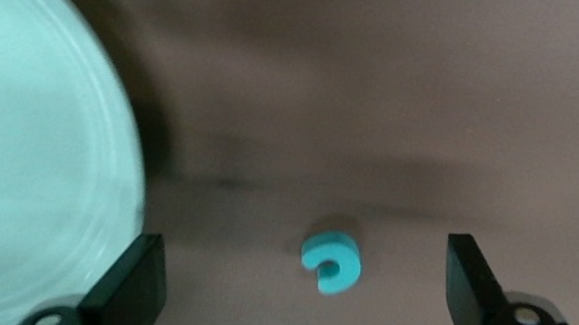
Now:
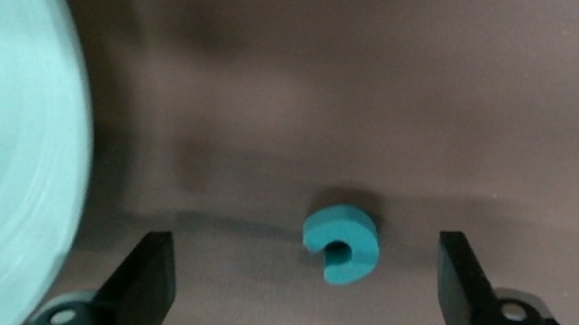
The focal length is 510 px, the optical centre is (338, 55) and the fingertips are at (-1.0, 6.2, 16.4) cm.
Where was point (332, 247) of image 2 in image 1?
[325, 264]
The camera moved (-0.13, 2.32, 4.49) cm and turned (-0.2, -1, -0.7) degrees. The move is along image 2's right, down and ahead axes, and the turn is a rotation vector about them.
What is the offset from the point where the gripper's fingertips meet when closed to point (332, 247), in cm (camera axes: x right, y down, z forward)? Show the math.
Match in image 1: (325, 264)
Lens distortion: small
Corrected for the turn = (325, 264) rotated by (0.2, 1, 0.7) degrees = (331, 262)
Parallax in y = 262 − 247 = 15 px
Pixels from centre = 262 − 55 = 207 px
Depth = (focal length × move down − pixels from centre × move ahead) / parallax = (510 × 2.32 − 207 × 4.49) / 15 = (1183.2 − 929.43) / 15 = 253.77 / 15 = 16.9 cm
Right of the camera = (x − centre x) × depth / focal length = (332 − 338) × 16.9 / 510 = -0.2 cm
Down from the camera = (y − centre y) × depth / focal length = (247 − 55) × 16.9 / 510 = 6.4 cm
From the fingertips = (right, down, depth) − fingertips = (-0.2, 6.4, 16.9) − (-1.0, 6.2, 16.4) = (0.8, 0.2, 0.5) cm
Would the fingertips close on that exact spot? yes
